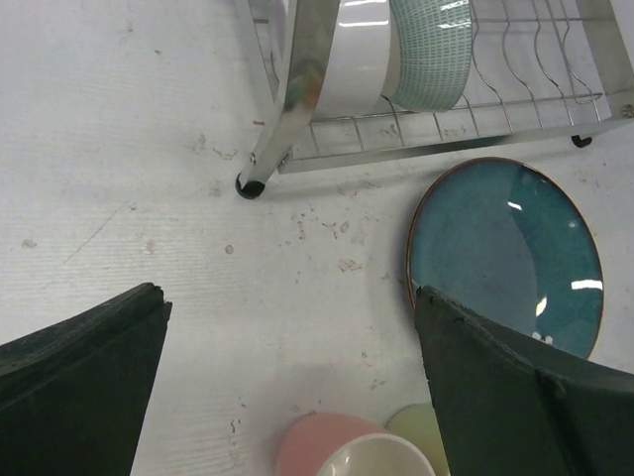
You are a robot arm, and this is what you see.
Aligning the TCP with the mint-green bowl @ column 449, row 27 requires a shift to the right.
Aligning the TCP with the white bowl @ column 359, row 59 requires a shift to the right.
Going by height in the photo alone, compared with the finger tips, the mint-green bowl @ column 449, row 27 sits higher.
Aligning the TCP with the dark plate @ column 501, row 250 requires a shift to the right.
